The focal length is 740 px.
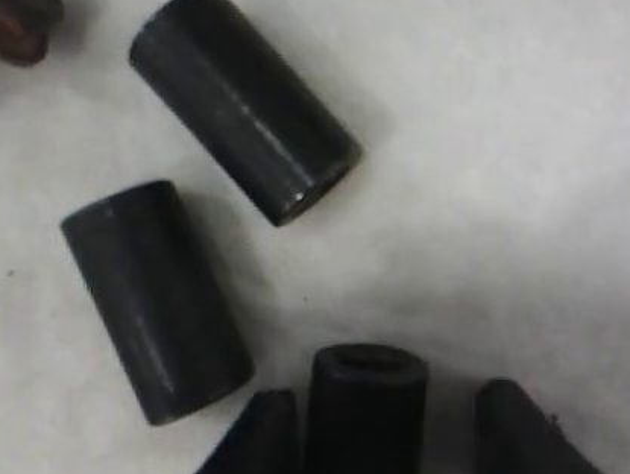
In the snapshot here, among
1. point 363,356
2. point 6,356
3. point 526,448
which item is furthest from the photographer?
point 6,356

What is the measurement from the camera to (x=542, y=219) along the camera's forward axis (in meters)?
0.114

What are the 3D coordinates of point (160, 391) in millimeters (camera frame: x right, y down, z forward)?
(-23, 23, 113)

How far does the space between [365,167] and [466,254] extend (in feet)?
0.070

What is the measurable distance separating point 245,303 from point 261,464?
0.036 metres

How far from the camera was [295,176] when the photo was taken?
10.7 centimetres

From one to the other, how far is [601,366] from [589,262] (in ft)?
0.055

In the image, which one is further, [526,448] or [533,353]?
[533,353]

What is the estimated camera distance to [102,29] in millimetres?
124

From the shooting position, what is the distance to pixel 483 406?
0.106 metres

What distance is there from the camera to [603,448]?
0.116m

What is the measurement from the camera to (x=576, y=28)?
4.36 inches

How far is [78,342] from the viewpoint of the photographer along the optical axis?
0.425 ft

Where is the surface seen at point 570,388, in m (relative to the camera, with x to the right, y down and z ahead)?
(0.040, 0.024, 0.116)

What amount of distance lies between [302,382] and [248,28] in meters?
0.056

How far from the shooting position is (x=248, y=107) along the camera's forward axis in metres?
0.107

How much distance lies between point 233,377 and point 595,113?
0.068m

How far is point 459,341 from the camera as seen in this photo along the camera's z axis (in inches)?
4.66

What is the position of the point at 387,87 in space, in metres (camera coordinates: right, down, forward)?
(0.011, -0.024, 0.117)

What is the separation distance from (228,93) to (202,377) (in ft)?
0.136

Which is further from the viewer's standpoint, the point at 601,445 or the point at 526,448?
the point at 601,445

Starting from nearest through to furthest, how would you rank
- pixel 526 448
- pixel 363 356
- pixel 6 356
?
pixel 526 448
pixel 363 356
pixel 6 356

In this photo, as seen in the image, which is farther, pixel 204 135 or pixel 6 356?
pixel 6 356
